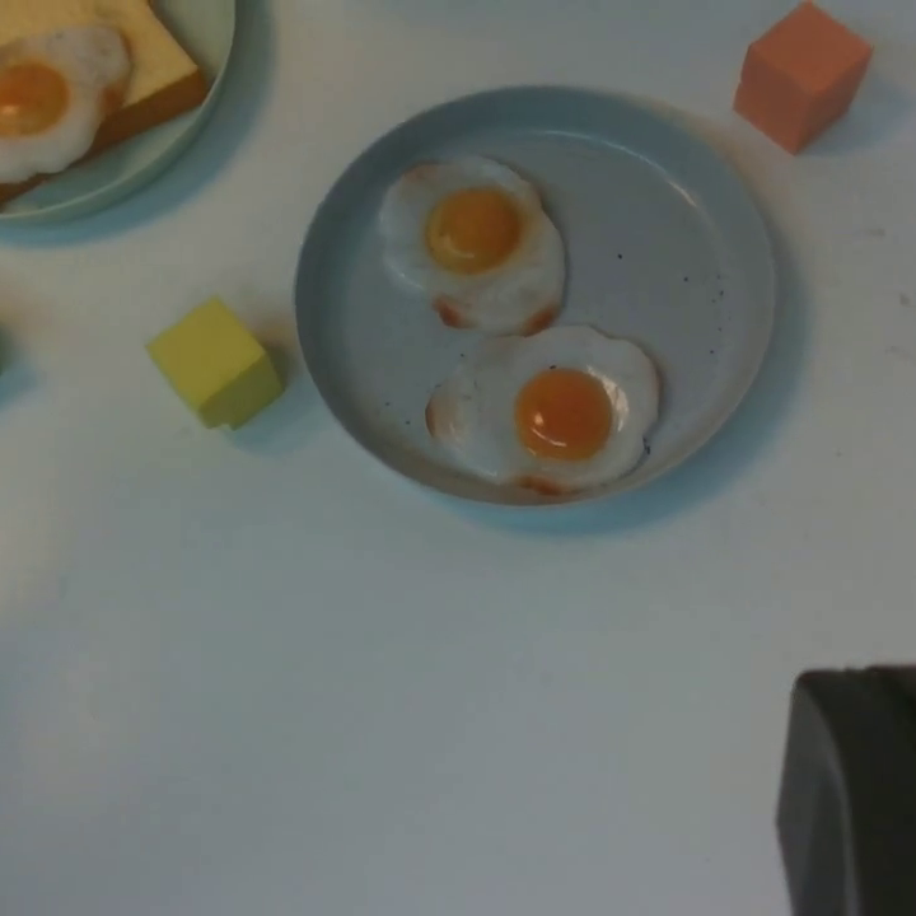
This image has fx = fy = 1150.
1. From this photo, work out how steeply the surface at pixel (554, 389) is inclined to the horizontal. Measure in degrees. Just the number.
9
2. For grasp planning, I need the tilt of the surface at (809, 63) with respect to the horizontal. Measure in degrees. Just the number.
1
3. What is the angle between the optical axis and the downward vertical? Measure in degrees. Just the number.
21
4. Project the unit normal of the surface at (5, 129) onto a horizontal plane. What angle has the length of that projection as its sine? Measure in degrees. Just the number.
9
